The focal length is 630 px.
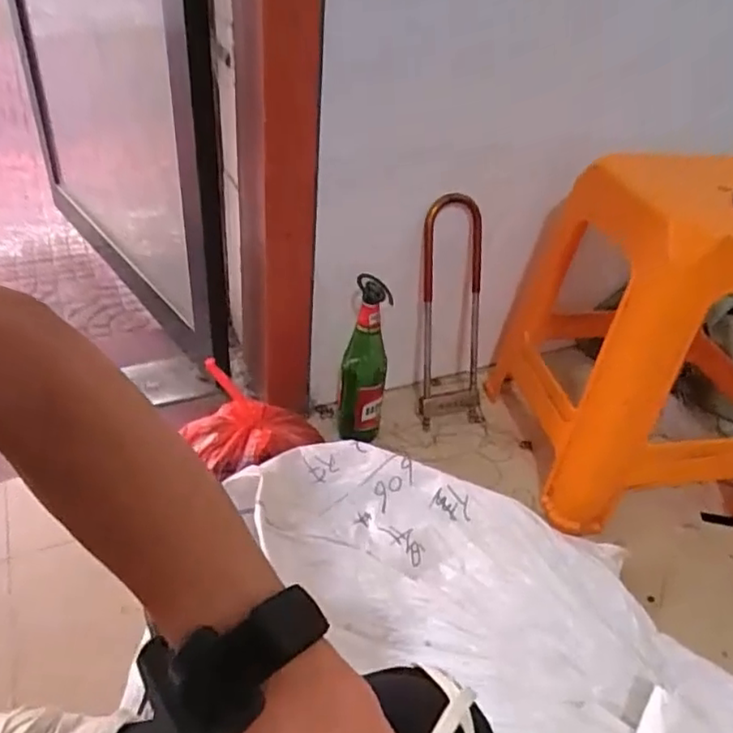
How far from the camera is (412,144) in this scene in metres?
0.751

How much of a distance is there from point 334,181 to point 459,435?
466mm

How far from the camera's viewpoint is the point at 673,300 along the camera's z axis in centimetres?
75.1

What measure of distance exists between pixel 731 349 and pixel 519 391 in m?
0.400

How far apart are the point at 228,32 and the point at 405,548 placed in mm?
689

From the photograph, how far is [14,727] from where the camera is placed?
0.317m

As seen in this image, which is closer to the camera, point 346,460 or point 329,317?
point 346,460

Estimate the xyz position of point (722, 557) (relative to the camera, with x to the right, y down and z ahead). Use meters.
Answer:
(0.539, 0.289, 0.952)

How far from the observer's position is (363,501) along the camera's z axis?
811mm

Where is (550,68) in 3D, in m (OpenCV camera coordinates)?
(0.195, -0.317, 0.668)

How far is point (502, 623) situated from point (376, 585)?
0.148 m

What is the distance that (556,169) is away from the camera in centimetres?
97.9

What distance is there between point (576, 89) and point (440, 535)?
1.879ft

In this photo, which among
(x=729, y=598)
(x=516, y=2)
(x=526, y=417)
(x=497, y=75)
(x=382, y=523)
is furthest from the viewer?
(x=526, y=417)

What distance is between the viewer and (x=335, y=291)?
118.1 centimetres

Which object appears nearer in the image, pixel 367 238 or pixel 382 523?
pixel 382 523

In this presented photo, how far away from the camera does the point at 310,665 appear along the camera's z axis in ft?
0.738

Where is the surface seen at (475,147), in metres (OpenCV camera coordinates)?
(0.145, -0.291, 0.837)

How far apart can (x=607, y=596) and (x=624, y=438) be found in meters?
0.207

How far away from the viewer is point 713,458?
924 mm

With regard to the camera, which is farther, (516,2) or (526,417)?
(526,417)

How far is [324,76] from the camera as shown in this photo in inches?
24.24

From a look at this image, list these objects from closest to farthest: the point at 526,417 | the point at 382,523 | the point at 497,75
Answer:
1. the point at 497,75
2. the point at 382,523
3. the point at 526,417
